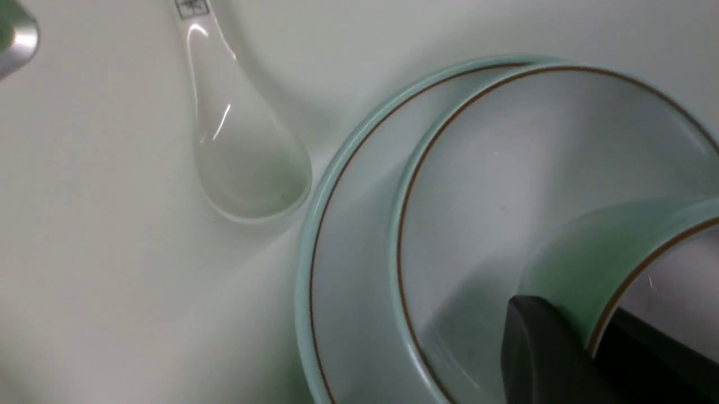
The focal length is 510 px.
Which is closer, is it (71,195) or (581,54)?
(71,195)

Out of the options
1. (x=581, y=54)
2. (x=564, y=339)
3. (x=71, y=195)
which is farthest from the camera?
(x=581, y=54)

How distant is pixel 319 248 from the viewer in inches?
7.21

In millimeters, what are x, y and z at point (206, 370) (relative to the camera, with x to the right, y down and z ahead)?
(-54, 57, 180)

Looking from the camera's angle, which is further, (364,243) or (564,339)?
(364,243)

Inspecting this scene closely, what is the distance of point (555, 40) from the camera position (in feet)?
0.735

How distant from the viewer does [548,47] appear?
0.731 ft

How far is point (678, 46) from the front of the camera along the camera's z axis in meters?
0.238

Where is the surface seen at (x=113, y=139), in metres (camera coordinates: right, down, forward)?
(-0.088, -0.024, 0.181)

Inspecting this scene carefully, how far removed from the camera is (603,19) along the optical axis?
0.757 ft

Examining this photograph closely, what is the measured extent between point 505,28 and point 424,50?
1.54 inches

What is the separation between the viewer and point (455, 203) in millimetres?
196

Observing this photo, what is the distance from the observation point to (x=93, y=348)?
0.567 feet

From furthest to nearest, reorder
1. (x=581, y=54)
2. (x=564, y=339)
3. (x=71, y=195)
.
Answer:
(x=581, y=54), (x=71, y=195), (x=564, y=339)

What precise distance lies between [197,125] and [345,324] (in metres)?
0.091

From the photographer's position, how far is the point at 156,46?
0.188 m

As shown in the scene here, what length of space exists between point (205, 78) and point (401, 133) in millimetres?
76

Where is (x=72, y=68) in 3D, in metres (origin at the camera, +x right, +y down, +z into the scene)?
(-0.102, -0.050, 0.181)

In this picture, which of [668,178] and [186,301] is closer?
[186,301]

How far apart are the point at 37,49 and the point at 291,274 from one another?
0.393 feet

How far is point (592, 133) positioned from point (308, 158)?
4.57 inches

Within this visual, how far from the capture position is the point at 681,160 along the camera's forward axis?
215mm

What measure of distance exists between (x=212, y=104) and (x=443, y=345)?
0.124m
